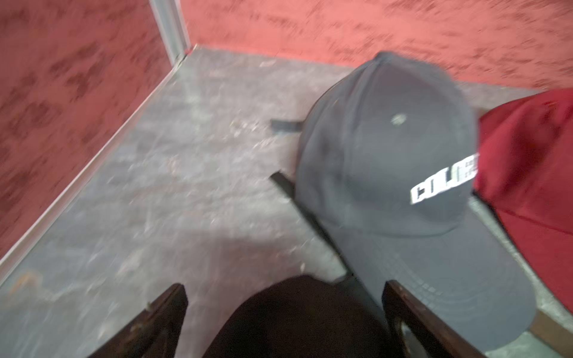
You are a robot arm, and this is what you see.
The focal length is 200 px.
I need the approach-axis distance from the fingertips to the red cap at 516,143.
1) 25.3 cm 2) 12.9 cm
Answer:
2
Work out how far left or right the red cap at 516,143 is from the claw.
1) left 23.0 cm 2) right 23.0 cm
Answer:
2
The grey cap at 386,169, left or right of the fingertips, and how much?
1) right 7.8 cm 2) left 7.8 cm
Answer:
1
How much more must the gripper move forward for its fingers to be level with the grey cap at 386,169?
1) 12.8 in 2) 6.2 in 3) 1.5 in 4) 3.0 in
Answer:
4
